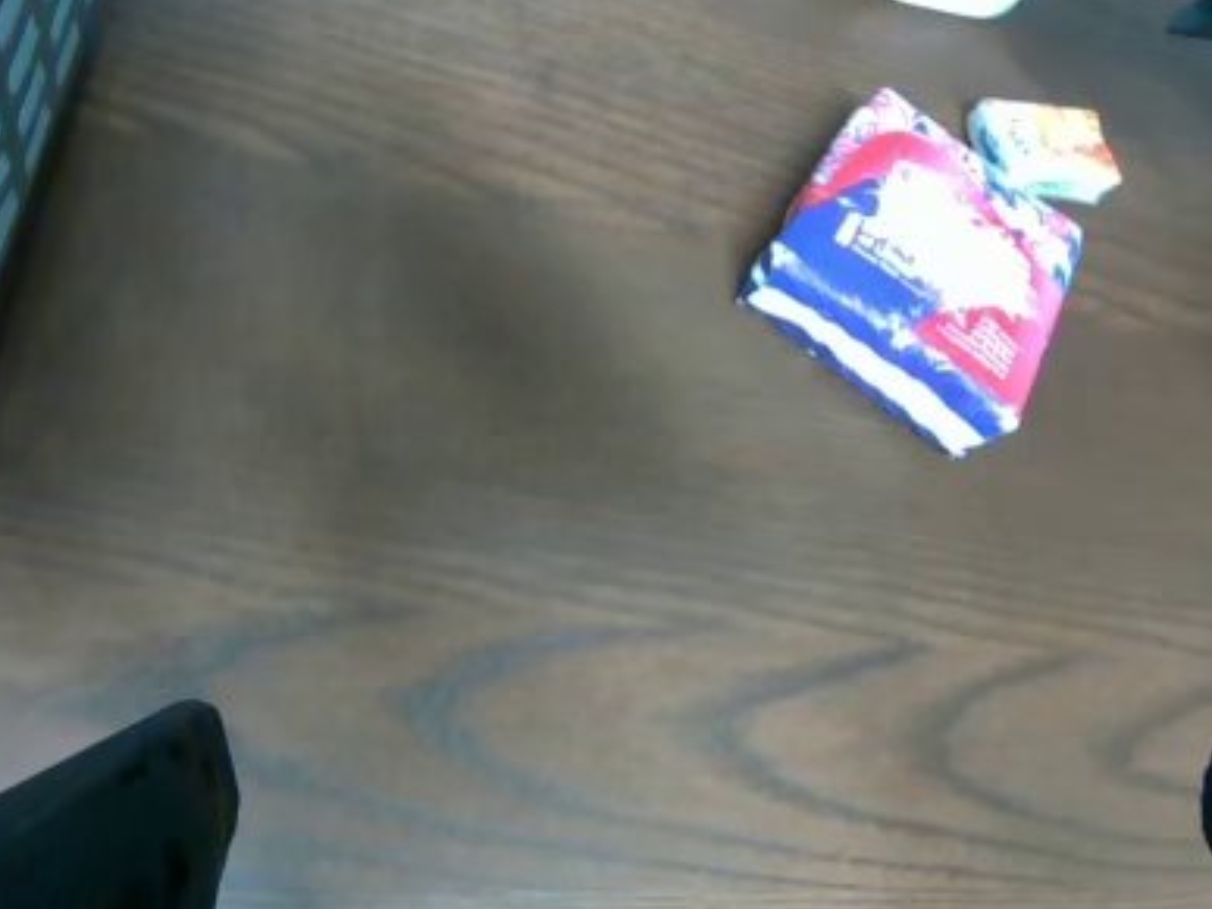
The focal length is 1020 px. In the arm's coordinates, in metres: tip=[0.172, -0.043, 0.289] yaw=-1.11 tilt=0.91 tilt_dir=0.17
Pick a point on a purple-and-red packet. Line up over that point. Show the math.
Purple-and-red packet: pixel (916, 267)
Where the gripper would land: (412, 810)
Offset right in the picture ≈ 0.190 m
Offset up in the picture ≈ 0.230 m
Picture right, in the arm's axes = (cos(yaw), sin(yaw)) = (cos(-1.11), sin(-1.11)) = (0.445, -0.896)
Picture up, in the arm's axes = (-sin(yaw), cos(yaw)) = (0.896, 0.445)
Move = offset right · picture right + offset up · picture up = 0.190 · (0.445, -0.896) + 0.230 · (0.896, 0.445) = (0.291, -0.068) m
Goal = tip + move = (0.172, -0.043) + (0.291, -0.068) = (0.463, -0.111) m
Distance to move = √(0.291² + (-0.068)²) = 0.299 m
Already lined up (within 0.02 m)? 0.299 ≥ 0.02, so no
